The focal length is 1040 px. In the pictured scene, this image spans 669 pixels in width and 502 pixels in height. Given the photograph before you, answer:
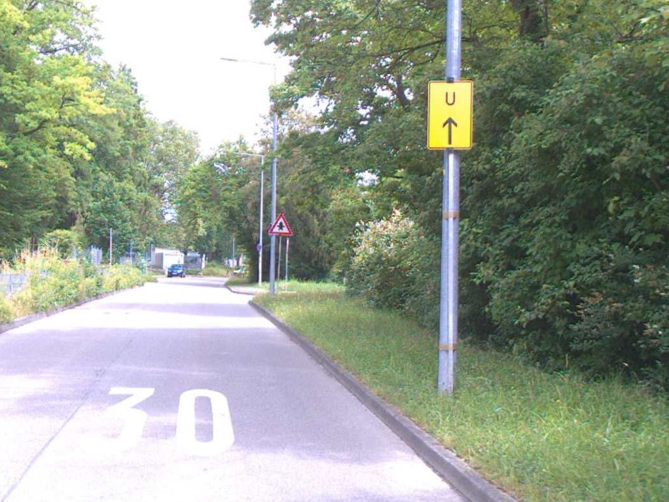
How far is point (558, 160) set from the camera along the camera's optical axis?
10.8 metres

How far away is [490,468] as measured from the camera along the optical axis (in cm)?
692

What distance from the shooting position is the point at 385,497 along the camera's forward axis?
6.70m

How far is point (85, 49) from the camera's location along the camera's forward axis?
60265 millimetres

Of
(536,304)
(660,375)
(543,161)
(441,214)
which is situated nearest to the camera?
(660,375)

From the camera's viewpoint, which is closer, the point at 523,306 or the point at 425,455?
the point at 425,455

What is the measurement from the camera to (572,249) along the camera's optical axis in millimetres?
10846

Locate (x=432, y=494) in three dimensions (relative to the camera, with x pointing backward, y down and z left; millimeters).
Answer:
(-6894, 1523, -640)

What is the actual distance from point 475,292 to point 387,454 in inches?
266

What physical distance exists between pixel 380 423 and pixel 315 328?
8.41m

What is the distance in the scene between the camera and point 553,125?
34.4 ft

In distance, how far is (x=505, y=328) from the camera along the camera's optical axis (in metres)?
14.3

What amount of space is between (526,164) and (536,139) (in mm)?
243

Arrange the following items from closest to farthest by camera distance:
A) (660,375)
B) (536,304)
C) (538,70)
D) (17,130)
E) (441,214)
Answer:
1. (660,375)
2. (536,304)
3. (538,70)
4. (441,214)
5. (17,130)

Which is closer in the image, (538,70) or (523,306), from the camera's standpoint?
(523,306)

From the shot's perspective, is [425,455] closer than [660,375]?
Yes

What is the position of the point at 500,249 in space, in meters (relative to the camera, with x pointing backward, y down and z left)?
(-12.58, -0.02, -1.96)

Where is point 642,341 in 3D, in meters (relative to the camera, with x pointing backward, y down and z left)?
(-10.22, 0.82, -2.93)

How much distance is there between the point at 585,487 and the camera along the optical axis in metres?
6.04

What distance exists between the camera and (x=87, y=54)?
5853cm

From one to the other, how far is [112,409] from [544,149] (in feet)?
16.4

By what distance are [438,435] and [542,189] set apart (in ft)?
12.5

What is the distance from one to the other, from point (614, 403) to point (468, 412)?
111cm
